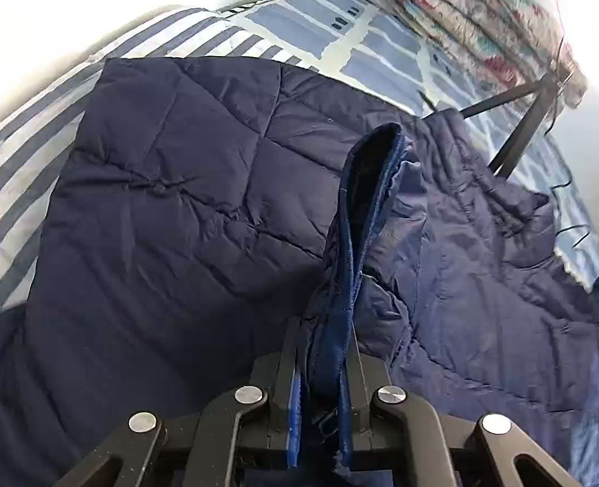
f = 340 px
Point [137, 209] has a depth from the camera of 145 mm.
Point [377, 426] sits 69 mm from the camera.
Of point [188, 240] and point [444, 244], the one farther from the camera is point [444, 244].
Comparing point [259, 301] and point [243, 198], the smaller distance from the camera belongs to point [259, 301].
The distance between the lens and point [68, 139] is 155 mm.
